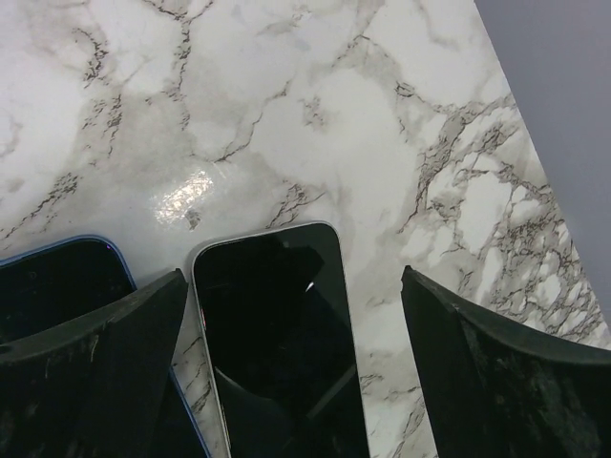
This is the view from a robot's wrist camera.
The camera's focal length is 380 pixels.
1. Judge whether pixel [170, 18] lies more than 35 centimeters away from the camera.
Nope
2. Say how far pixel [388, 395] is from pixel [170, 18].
21.7 centimeters
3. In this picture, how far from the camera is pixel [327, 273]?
18.3 centimeters
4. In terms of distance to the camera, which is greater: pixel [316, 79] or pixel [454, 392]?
Pixel [316, 79]
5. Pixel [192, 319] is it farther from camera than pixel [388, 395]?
Nope
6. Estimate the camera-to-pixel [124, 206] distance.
14.9 centimeters
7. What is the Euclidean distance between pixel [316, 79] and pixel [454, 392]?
15.2 centimeters
